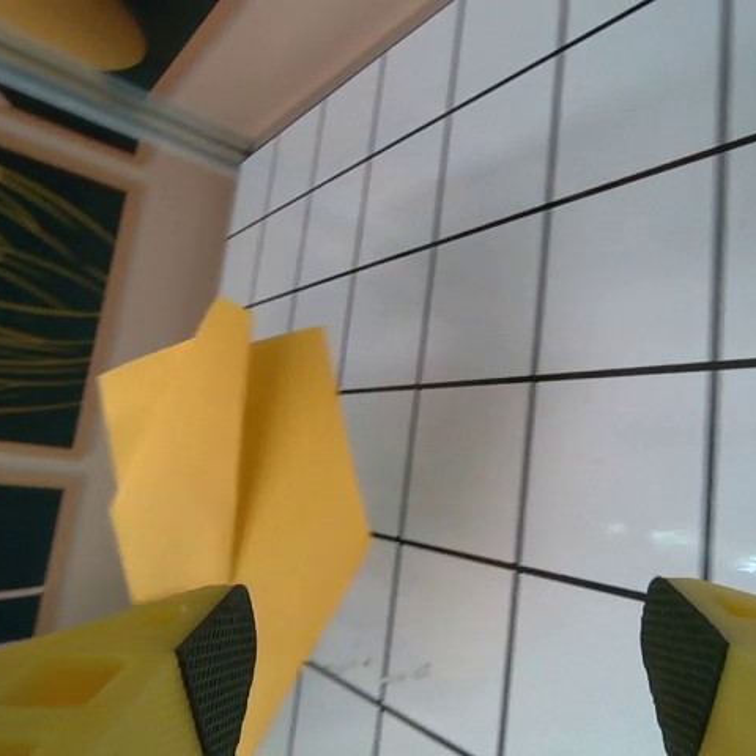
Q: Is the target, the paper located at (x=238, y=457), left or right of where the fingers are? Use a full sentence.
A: To reach the paper located at (x=238, y=457), the hand has to go left.
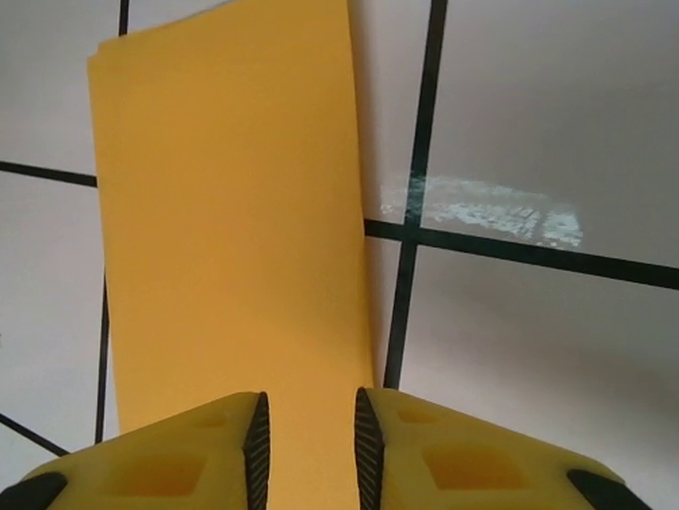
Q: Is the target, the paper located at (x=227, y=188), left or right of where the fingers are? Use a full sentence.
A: To reach the paper located at (x=227, y=188), the hand has to go left.
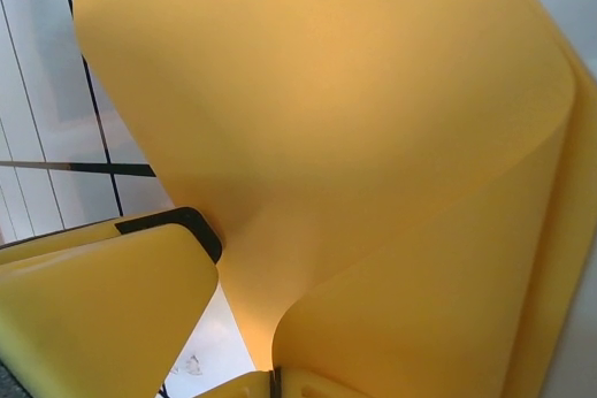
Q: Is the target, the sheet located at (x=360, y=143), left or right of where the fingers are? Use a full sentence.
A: To reach the sheet located at (x=360, y=143), the hand has to go right.
